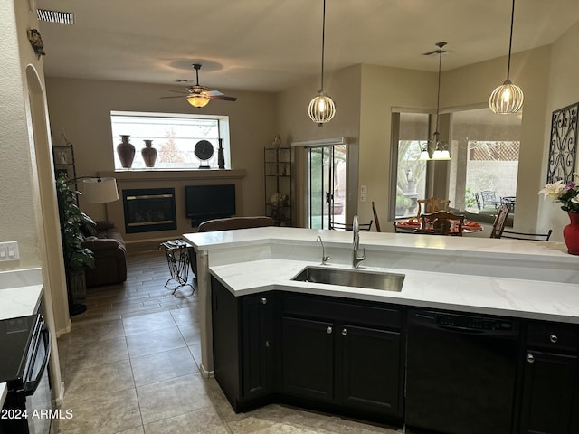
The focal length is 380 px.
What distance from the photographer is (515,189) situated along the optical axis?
594cm

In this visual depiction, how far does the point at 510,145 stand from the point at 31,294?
252 inches

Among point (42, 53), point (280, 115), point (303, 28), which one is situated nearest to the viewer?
point (42, 53)

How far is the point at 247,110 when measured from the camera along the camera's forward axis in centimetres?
846

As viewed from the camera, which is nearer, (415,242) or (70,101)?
(415,242)

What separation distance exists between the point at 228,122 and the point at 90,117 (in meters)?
2.66

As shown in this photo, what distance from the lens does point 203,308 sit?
10.0 ft

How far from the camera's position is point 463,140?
6605mm

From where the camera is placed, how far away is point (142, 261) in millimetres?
6695

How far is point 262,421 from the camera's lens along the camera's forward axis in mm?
2576

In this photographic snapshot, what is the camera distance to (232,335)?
2635mm

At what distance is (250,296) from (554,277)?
80.7 inches

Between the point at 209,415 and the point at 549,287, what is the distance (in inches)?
95.2

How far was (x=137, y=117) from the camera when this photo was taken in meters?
7.79

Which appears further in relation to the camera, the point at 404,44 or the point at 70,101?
the point at 70,101

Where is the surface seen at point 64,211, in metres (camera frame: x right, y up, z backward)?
(-2.40, 0.06, -4.09)

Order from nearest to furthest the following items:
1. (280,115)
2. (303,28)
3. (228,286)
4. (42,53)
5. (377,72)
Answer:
(228,286)
(42,53)
(303,28)
(377,72)
(280,115)

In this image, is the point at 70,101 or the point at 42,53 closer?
the point at 42,53

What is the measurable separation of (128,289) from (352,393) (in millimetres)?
3734

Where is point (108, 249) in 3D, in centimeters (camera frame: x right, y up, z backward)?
(-249, -44, -525)

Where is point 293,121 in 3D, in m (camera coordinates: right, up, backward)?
(0.09, 2.00, -8.01)

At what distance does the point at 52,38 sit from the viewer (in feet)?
15.1

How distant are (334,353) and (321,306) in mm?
325
